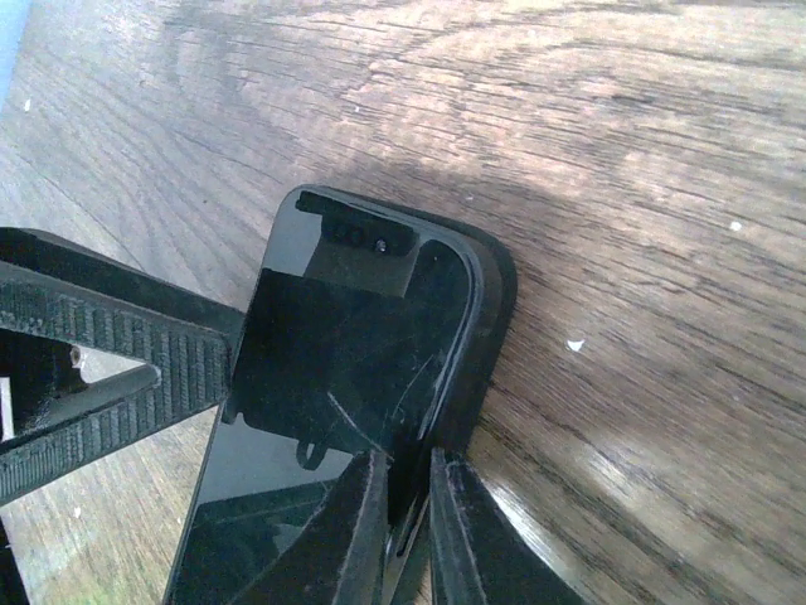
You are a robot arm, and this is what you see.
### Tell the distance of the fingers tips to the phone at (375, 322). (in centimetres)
The gap between the jaw tips and the phone at (375, 322) is about 3.1 cm.

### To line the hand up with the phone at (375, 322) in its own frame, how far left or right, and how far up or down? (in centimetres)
To center the phone at (375, 322) on the tool axis, the gripper moves 0.7 cm left and 2.6 cm up.

